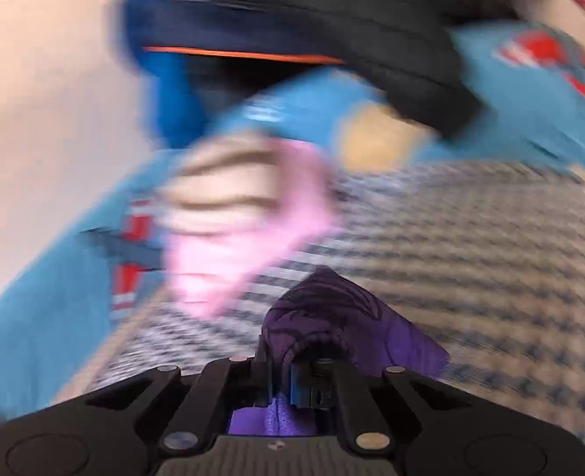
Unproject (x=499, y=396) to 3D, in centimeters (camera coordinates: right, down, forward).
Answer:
(11.7, 8.5, 13.9)

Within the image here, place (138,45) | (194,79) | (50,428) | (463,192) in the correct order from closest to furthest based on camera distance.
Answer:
(50,428), (463,192), (194,79), (138,45)

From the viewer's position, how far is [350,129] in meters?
0.407

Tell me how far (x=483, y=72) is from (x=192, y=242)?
394 mm

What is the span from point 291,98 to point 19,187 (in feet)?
1.503

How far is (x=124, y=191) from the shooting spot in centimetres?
46.4

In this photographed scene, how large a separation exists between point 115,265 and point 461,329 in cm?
43.6

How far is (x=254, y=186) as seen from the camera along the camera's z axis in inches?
13.74

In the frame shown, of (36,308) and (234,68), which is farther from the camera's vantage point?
(234,68)

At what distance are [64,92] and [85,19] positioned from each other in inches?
7.31

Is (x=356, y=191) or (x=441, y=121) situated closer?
(x=441, y=121)

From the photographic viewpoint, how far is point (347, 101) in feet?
1.274

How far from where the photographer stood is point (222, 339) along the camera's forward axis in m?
0.293

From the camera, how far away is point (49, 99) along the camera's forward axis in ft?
1.393

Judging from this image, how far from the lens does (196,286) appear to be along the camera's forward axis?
0.361 meters

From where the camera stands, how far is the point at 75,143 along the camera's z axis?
46.8 cm

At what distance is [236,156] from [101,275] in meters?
0.254

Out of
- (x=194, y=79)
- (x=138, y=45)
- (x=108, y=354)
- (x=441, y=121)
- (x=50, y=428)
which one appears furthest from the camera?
(x=138, y=45)

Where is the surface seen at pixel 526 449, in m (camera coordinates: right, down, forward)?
(0.047, 0.040, 0.041)

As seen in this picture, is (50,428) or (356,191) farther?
(356,191)

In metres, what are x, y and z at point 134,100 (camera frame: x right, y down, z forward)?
(-0.306, -0.277, 0.549)

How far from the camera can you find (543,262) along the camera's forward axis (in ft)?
0.634

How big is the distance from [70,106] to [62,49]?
13.3 cm
